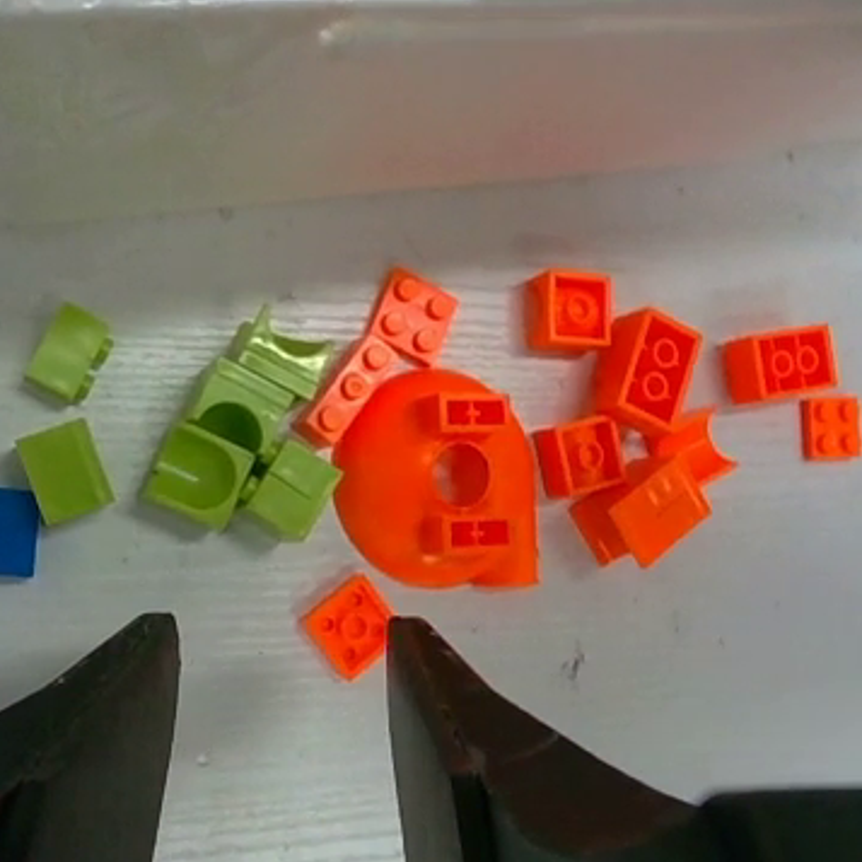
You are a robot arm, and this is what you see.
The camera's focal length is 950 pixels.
Prompt: Against the small orange brick at x=834, y=421, is the green brick at x=61, y=457 positioned right or left in this shot?
[a] right
[b] left
Response: [b]

Prompt: From the camera's point of view, does the small orange brick at x=834, y=421 need to move closer or farther to get to the green brick at x=61, y=457?
[a] closer
[b] farther
Response: [a]

